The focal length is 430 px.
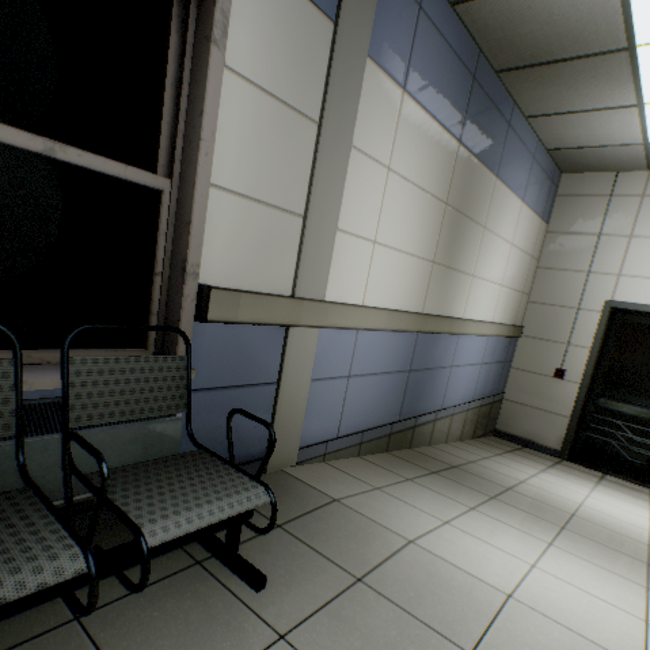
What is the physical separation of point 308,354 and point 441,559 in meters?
1.39

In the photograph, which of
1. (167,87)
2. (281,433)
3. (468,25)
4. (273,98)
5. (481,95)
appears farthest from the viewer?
(481,95)

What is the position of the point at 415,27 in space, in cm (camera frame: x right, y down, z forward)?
(58, -193, 311)

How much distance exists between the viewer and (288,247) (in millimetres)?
2539

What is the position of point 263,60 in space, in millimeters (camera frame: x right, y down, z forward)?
(-301, -1240, 2184)

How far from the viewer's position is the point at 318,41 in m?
2.44

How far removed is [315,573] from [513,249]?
4.94 metres

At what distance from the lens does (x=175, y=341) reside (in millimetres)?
2040

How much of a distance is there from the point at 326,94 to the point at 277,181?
0.57 m

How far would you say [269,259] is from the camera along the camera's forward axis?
96.0 inches

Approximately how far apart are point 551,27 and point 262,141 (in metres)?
2.56

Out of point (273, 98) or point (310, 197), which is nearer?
point (273, 98)

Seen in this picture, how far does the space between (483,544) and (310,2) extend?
9.97 ft

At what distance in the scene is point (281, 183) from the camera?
2.41m

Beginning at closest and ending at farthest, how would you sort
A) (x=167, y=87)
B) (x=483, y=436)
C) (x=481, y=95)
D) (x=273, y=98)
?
(x=167, y=87), (x=273, y=98), (x=481, y=95), (x=483, y=436)

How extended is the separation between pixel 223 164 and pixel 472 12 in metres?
2.48

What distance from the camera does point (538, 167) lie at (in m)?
5.70

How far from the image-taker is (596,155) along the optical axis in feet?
18.6

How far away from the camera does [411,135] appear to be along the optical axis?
333cm

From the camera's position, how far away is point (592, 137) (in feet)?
17.0

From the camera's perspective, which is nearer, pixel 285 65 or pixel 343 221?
pixel 285 65

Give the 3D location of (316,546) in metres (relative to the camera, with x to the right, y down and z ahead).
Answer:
(-0.04, 1.08, 2.02)

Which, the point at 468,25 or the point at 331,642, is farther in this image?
the point at 468,25
